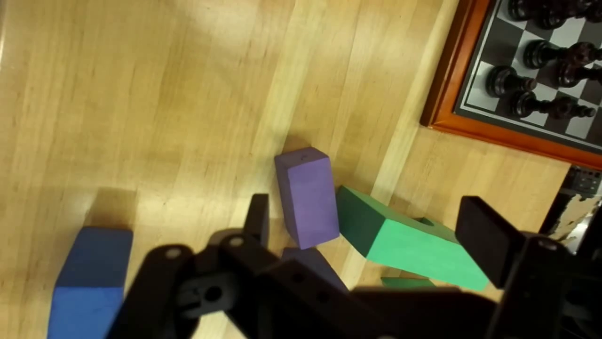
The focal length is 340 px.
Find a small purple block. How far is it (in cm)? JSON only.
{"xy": [304, 171], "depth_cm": 27.5}
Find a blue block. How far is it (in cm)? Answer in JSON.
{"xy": [91, 281], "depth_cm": 20.6}
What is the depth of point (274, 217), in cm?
32.0
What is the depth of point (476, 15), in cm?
31.8
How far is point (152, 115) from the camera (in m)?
0.26
